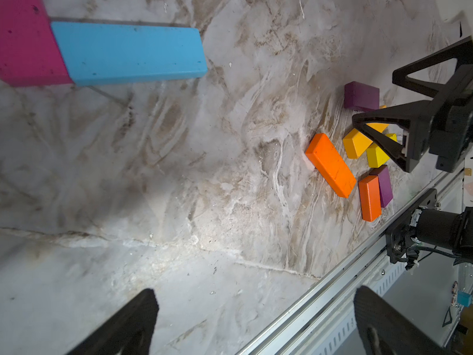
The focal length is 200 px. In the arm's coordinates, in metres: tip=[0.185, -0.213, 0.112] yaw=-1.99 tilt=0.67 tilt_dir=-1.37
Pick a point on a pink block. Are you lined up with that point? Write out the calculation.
Pink block: pixel (21, 43)
Going straight down, the gripper lands at: (195, 234)
Offset right in the picture ~ -0.093 m
Offset up in the picture ~ 0.120 m
Picture right, in the arm's axes = (cos(yaw), sin(yaw)) = (cos(-1.99), sin(-1.99)) = (-0.407, -0.913)
Picture up, in the arm's axes = (-sin(yaw), cos(yaw)) = (0.913, -0.407)
Move = offset right * picture right + offset up * picture up = -0.093 * (-0.407, -0.913) + 0.120 * (0.913, -0.407) = (0.147, 0.036) m
Target = tip + move = (0.185, -0.213) + (0.147, 0.036) = (0.332, -0.177) m
Distance to move = sqrt(0.147**2 + 0.036**2) = 0.151 m
Lined up (within 0.02 m)? 0.151 >= 0.02, so no
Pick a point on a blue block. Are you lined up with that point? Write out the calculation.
Blue block: pixel (129, 52)
Going straight down, the gripper lands at: (195, 234)
Offset right in the picture ~ -0.044 m
Offset up in the picture ~ 0.127 m
Picture right, in the arm's axes = (cos(yaw), sin(yaw)) = (cos(-1.99), sin(-1.99)) = (-0.407, -0.913)
Picture up, in the arm's axes = (-sin(yaw), cos(yaw)) = (0.913, -0.407)
Move = offset right * picture right + offset up * picture up = -0.044 * (-0.407, -0.913) + 0.127 * (0.913, -0.407) = (0.134, -0.012) m
Target = tip + move = (0.185, -0.213) + (0.134, -0.012) = (0.319, -0.225) m
Distance to move = sqrt(0.134**2 + (-0.012)**2) = 0.135 m
Lined up (within 0.02 m)? 0.135 >= 0.02, so no
